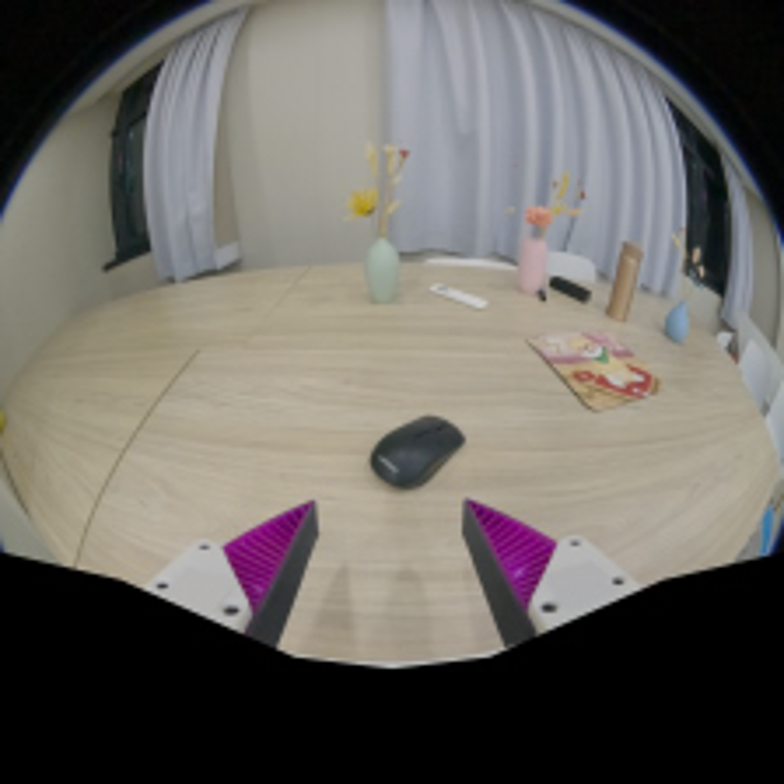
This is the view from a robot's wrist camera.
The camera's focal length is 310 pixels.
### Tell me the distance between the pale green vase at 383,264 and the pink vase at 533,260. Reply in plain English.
It comes to 37 cm.

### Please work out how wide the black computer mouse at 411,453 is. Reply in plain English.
I'd estimate 5 cm.

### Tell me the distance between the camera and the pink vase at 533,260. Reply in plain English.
It's about 64 cm away.

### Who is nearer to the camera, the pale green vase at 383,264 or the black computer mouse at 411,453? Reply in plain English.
The black computer mouse is closest.

